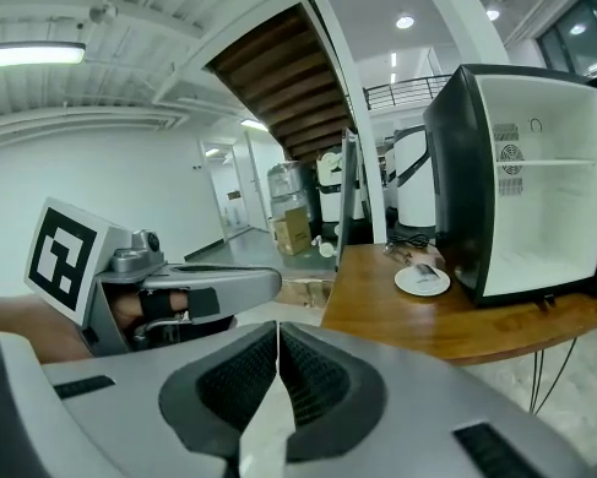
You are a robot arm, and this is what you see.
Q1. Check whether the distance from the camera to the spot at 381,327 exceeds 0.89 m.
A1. No.

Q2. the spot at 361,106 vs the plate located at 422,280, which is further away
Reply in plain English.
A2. The spot at 361,106 is deeper.

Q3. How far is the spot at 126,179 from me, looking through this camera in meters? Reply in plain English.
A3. Estimated at 2.20 m.

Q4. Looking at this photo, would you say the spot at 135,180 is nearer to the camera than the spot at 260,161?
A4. Yes.

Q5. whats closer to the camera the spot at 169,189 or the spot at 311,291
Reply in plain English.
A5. The spot at 311,291 is closest.

